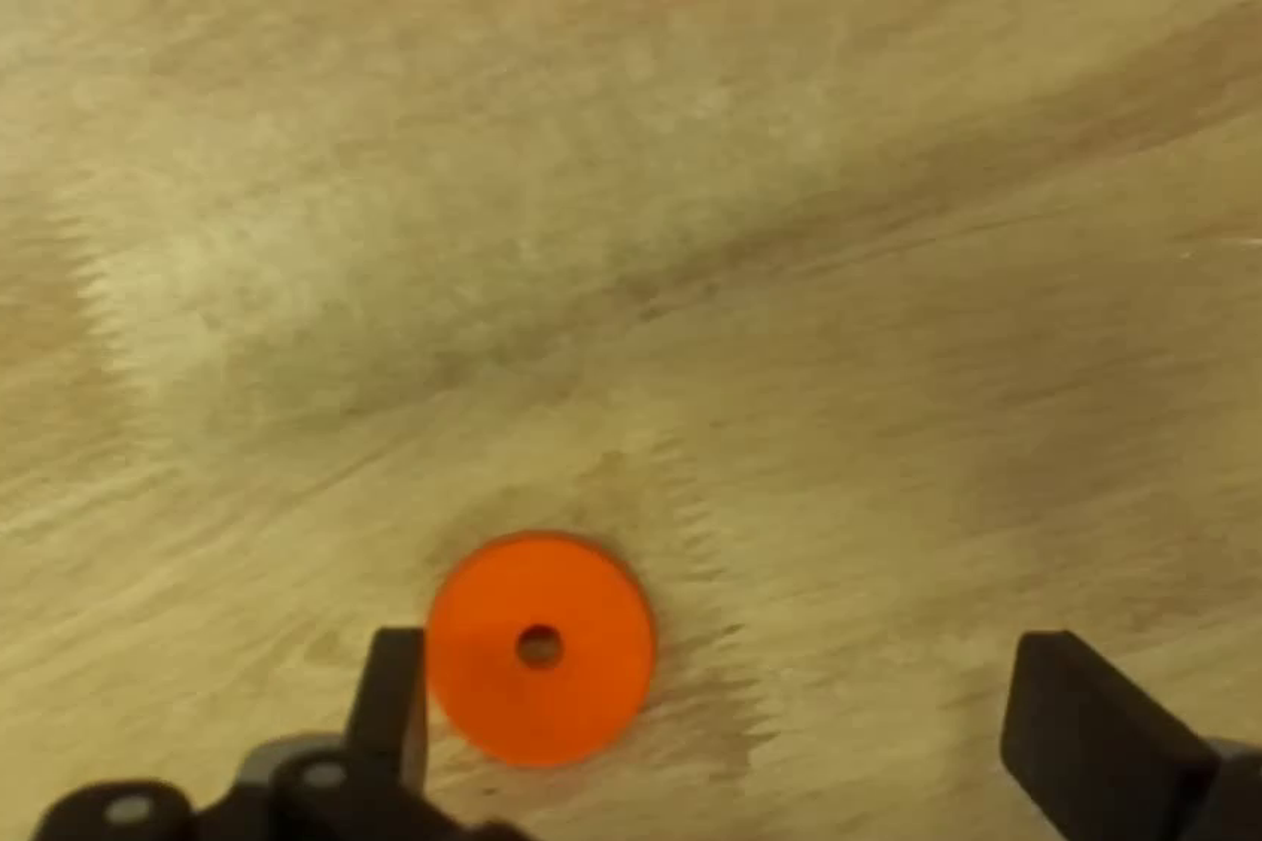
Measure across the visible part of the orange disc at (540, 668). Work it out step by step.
Real size ≈ 3.8 cm
Endpoints: (540, 533), (540, 765)
Apparent size = 765 − 533 = 232 px
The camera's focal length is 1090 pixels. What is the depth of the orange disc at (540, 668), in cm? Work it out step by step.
Distance = focal length × real size ÷ apparent size = 1090 × 3.8 ÷ 232 = 17.9 cm
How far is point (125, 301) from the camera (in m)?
0.178
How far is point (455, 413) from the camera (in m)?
0.178
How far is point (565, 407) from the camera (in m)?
0.177
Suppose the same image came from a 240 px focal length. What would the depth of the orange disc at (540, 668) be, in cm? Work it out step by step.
Distance = focal length × real size ÷ apparent size = 240 × 3.8 ÷ 232 = 3.9 cm
